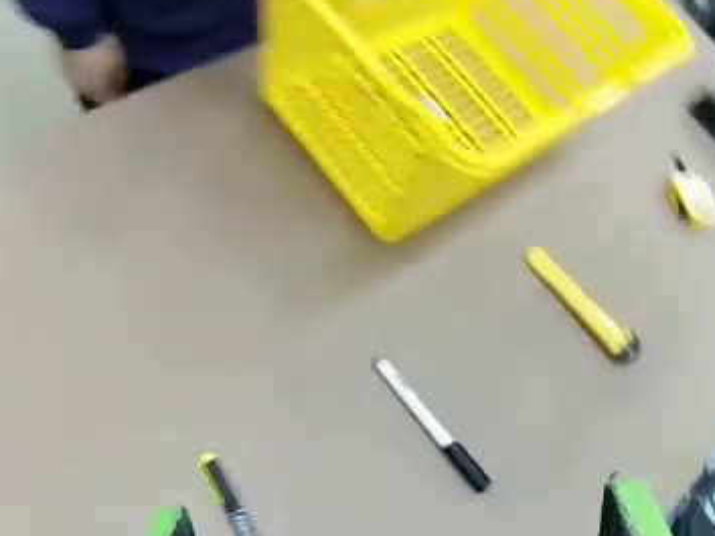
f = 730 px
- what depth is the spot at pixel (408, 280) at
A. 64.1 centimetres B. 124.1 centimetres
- A
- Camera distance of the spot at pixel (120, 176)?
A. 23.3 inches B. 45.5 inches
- A
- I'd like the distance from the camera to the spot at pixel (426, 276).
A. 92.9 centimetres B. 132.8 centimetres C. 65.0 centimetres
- C
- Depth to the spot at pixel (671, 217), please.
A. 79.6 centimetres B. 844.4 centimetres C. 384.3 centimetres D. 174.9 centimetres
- A
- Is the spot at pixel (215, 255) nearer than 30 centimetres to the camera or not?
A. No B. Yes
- A
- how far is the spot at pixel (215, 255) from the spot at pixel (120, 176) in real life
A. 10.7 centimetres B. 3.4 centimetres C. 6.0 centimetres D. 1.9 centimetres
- A
